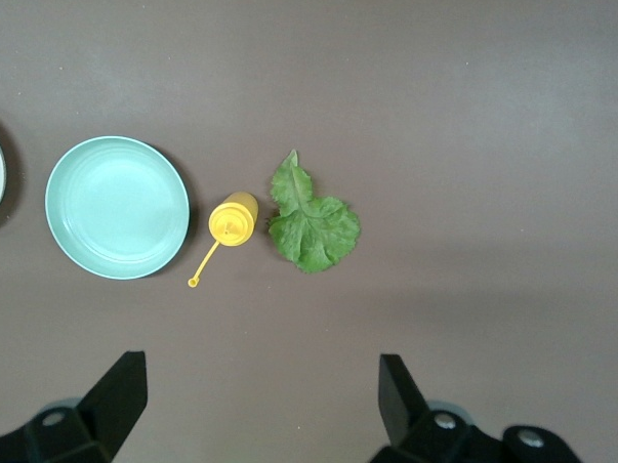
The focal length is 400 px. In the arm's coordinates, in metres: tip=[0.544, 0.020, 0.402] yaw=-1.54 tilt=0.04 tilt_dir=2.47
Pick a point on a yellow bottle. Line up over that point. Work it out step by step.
Yellow bottle: at (232, 221)
Going straight down, the gripper lands at: (288, 222)
Error right in the picture ~ -0.054 m
Error up in the picture ~ 0.022 m
Picture right, in the arm's axes = (cos(yaw), sin(yaw)) = (cos(-1.54), sin(-1.54)) = (0.031, -1.000)
Picture up, in the arm's axes = (-sin(yaw), cos(yaw)) = (1.000, 0.031)
Move = error right * picture right + error up * picture up = -0.054 * (0.031, -1.000) + 0.022 * (1.000, 0.031) = (0.020, 0.055) m
New position = tip + move = (0.544, 0.020) + (0.020, 0.055) = (0.564, 0.075) m
Distance to move = sqrt(0.020**2 + 0.055**2) = 0.059 m
Lined up before moving (within 0.02 m)? 0.059 >= 0.02, so no
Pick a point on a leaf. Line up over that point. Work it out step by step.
Leaf: at (314, 232)
Going straight down, the gripper lands at: (288, 222)
Error right in the picture ~ 0.036 m
Error up in the picture ~ -0.016 m
Picture right, in the arm's axes = (cos(yaw), sin(yaw)) = (cos(-1.54), sin(-1.54)) = (0.031, -1.000)
Picture up, in the arm's axes = (-sin(yaw), cos(yaw)) = (1.000, 0.031)
Move = error right * picture right + error up * picture up = 0.036 * (0.031, -1.000) + (-0.016) * (1.000, 0.031) = (-0.015, -0.036) m
New position = tip + move = (0.544, 0.020) + (-0.015, -0.036) = (0.529, -0.016) m
Distance to move = sqrt((-0.015)**2 + (-0.036)**2) = 0.039 m
Lined up before moving (within 0.02 m)? 0.039 >= 0.02, so no
